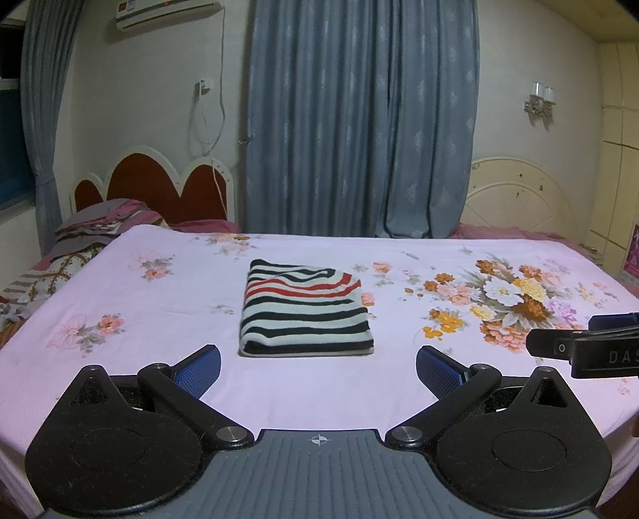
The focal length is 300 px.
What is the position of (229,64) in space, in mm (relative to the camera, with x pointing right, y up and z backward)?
(-594, 1378, -1507)

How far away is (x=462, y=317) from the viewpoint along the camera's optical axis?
463mm

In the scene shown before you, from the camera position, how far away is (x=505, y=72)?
1.507 meters

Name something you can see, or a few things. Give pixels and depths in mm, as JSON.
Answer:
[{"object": "folded black-white-red striped knit garment", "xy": [306, 310], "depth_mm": 473}]

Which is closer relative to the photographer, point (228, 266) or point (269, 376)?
point (269, 376)

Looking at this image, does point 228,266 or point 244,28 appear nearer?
point 228,266

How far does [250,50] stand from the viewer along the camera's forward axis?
147.9 centimetres

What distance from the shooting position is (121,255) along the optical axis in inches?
24.09

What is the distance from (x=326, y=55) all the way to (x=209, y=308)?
5.731ft

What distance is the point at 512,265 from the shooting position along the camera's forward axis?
2.254 feet

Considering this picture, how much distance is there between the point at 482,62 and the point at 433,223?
4.354 ft

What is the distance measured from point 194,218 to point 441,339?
181.6 cm

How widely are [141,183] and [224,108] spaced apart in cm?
76.5

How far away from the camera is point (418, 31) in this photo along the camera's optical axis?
138.1 centimetres

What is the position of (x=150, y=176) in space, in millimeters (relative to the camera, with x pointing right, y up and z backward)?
(-1160, 673, -1703)

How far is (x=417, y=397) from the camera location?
1.008ft

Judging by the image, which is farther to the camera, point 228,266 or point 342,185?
point 342,185

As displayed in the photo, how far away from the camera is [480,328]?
432mm
